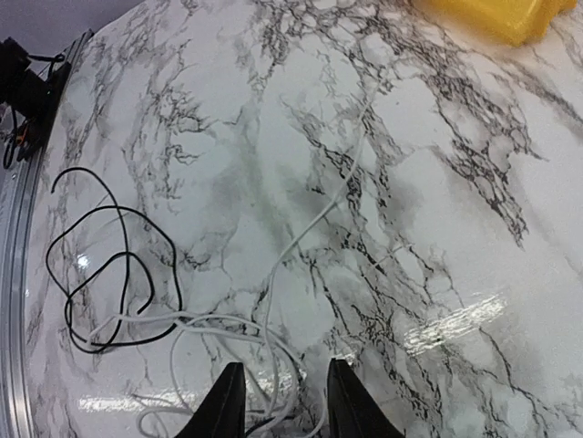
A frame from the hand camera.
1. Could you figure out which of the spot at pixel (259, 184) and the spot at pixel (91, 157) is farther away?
the spot at pixel (91, 157)
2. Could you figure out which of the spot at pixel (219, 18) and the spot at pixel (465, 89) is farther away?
the spot at pixel (219, 18)
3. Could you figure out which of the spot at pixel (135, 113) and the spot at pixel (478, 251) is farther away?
the spot at pixel (135, 113)
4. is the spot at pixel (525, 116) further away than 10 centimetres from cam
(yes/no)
yes
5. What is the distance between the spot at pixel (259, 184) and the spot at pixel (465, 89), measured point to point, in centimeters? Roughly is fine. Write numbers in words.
fifteen centimetres
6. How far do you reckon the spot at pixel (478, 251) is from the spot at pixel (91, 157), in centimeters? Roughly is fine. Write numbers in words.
thirty-two centimetres
